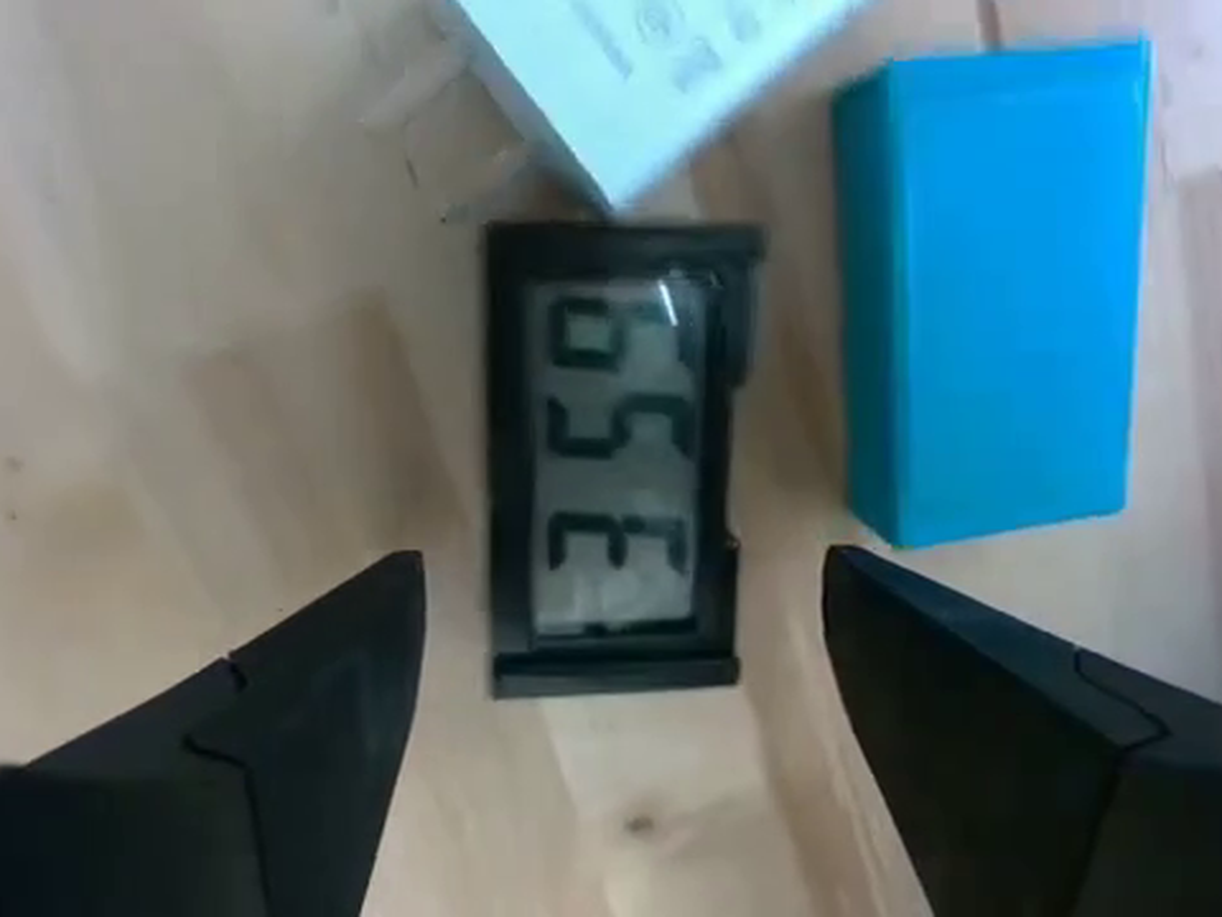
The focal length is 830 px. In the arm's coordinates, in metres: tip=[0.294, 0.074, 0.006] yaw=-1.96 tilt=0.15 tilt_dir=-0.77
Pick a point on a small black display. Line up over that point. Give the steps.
Small black display: at (614, 459)
Where the gripper would land: (637, 575)
Gap right in the picture ≈ -0.003 m
Gap up in the picture ≈ 0.016 m
Picture right, in the arm's axes = (cos(yaw), sin(yaw)) = (cos(-1.96), sin(-1.96)) = (-0.379, -0.925)
Picture up, in the arm's axes = (-sin(yaw), cos(yaw)) = (0.925, -0.379)
Move = gap right * picture right + gap up * picture up = -0.003 * (-0.379, -0.925) + 0.016 * (0.925, -0.379) = (0.016, -0.003) m
New position = tip + move = (0.294, 0.074) + (0.016, -0.003) = (0.310, 0.071) m
Distance to move = sqrt(0.016^2 + (-0.003)^2) = 0.016 m
Already lined up (within 0.02 m)? 0.016 < 0.02, so yes
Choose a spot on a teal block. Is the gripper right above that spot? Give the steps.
Teal block: at (989, 289)
Where the gripper would land: (637, 575)
Gap right in the picture ≈ 0.045 m
Gap up in the picture ≈ 0.039 m
Picture right, in the arm's axes = (cos(yaw), sin(yaw)) = (cos(-1.96), sin(-1.96)) = (-0.379, -0.925)
Picture up, in the arm's axes = (-sin(yaw), cos(yaw)) = (0.925, -0.379)
Move = gap right * picture right + gap up * picture up = 0.045 * (-0.379, -0.925) + 0.039 * (0.925, -0.379) = (0.019, -0.056) m
New position = tip + move = (0.294, 0.074) + (0.019, -0.056) = (0.313, 0.018) m
Distance to move = sqrt(0.019^2 + (-0.056)^2) = 0.059 m
Lined up (within 0.02 m)? 0.059 >= 0.02, so no
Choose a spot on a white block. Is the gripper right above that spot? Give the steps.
White block: at (635, 75)
Where the gripper would land: (637, 575)
Gap right in the picture ≈ -0.004 m
Gap up in the picture ≈ 0.061 m
Picture right, in the arm's axes = (cos(yaw), sin(yaw)) = (cos(-1.96), sin(-1.96)) = (-0.379, -0.925)
Picture up, in the arm's axes = (-sin(yaw), cos(yaw)) = (0.925, -0.379)
Move = gap right * picture right + gap up * picture up = -0.004 * (-0.379, -0.925) + 0.061 * (0.925, -0.379) = (0.058, -0.019) m
New position = tip + move = (0.294, 0.074) + (0.058, -0.019) = (0.352, 0.055) m
Distance to move = sqrt(0.058^2 + (-0.019)^2) = 0.061 m
Lined up (within 0.02 m)? 0.061 >= 0.02, so no
